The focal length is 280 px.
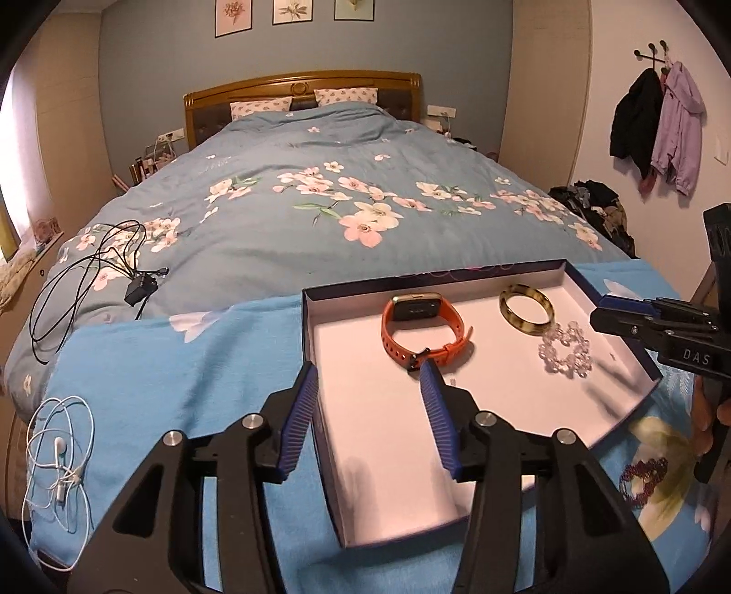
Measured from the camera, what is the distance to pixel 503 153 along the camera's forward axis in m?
2.155

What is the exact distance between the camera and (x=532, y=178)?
1.862m

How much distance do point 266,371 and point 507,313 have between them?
21.4 cm

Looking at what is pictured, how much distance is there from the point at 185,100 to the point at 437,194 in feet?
6.843

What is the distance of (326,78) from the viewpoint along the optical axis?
1.549 m

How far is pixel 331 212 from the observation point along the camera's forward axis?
483 mm

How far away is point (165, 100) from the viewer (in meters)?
1.357

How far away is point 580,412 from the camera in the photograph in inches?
6.44

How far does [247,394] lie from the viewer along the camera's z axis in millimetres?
178

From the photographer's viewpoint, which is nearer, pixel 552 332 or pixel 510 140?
pixel 552 332

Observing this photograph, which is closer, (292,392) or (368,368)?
(292,392)

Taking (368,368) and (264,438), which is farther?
(368,368)

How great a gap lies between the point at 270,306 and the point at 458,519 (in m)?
0.225

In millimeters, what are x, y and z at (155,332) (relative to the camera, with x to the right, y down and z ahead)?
(-203, 36, 210)

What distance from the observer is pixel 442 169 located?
914 mm

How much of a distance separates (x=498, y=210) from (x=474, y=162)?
484 mm

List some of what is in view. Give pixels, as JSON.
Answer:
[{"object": "dark red bracelet", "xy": [644, 475]}]

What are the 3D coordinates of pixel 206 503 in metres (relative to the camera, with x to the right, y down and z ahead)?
(-0.099, 0.128, 0.114)
